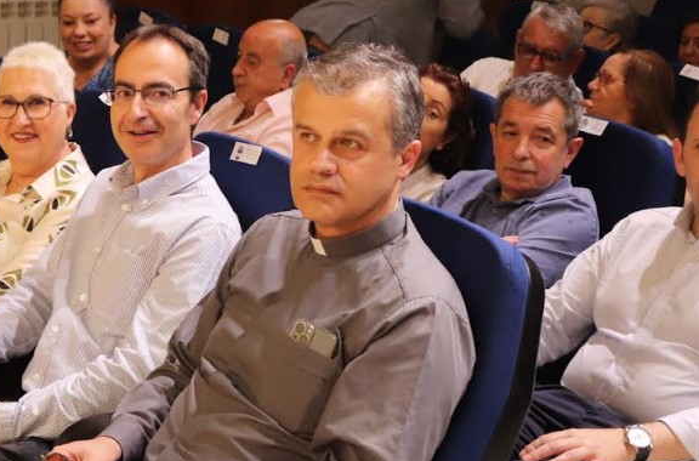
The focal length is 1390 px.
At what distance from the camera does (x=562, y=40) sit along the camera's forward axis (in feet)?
13.5

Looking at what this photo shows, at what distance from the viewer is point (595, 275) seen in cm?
271

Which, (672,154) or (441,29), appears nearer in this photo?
(672,154)

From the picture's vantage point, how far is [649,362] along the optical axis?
99.5 inches

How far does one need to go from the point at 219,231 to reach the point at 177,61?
342 mm

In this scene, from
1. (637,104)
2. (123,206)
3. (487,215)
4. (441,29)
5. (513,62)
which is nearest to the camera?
(123,206)

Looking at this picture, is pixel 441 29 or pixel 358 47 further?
pixel 441 29

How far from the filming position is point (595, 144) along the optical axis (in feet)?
10.3

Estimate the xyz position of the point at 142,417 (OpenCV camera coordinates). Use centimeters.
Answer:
(-32, 29, 217)

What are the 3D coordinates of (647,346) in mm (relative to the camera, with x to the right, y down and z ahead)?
(527, 206, 2532)

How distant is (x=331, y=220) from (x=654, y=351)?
0.78 metres

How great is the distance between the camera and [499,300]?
6.44 feet

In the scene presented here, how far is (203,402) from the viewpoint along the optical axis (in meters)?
2.09

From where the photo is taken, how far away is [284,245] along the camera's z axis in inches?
83.8

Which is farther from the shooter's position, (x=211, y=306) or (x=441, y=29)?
(x=441, y=29)

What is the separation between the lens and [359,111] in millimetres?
2005

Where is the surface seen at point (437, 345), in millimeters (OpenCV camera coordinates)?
(117, 153, 1882)

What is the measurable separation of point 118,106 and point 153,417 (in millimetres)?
649

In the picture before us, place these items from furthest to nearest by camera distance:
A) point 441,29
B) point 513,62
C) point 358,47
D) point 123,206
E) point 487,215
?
point 441,29
point 513,62
point 487,215
point 123,206
point 358,47

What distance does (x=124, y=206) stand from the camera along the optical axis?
2519mm

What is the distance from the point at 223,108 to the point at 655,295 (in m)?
2.08

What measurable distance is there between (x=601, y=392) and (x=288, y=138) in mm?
1434

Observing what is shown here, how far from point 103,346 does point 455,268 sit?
0.73m
